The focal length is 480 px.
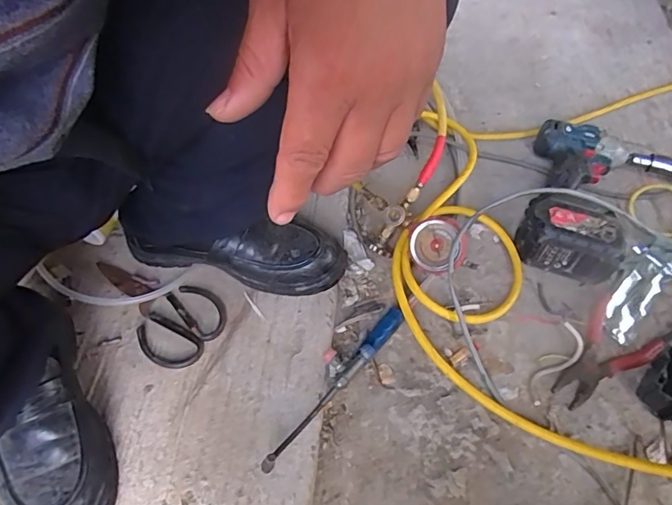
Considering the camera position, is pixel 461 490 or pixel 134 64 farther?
pixel 461 490

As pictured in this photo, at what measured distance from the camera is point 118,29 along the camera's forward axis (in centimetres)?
36.1

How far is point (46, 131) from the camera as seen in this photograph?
0.275m

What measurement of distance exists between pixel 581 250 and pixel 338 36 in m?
0.508

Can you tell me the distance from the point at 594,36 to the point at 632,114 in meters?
0.250

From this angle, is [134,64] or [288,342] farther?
[288,342]

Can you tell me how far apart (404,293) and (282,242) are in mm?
167

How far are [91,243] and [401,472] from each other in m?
0.490

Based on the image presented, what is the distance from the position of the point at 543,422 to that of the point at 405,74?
467 mm

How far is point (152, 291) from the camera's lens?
0.627 metres

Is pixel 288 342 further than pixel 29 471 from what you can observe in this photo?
Yes

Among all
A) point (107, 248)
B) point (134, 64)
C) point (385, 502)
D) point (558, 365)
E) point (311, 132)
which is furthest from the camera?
point (107, 248)

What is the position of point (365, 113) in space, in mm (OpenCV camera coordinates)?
(14, -66, 229)

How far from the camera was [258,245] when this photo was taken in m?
0.585

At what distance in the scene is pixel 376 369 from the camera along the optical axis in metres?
0.585

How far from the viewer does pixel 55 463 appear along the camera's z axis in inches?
18.37

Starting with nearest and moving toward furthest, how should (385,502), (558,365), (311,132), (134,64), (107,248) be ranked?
(311,132)
(134,64)
(385,502)
(558,365)
(107,248)

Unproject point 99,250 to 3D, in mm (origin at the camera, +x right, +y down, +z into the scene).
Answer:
(-323, -3, 660)

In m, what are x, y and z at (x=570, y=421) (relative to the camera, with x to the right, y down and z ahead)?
(0.265, 0.191, 0.545)

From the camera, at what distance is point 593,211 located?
2.033 ft

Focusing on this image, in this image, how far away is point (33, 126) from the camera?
26.5 cm

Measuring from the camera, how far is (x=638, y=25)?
1.007 meters

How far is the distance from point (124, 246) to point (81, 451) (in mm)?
286
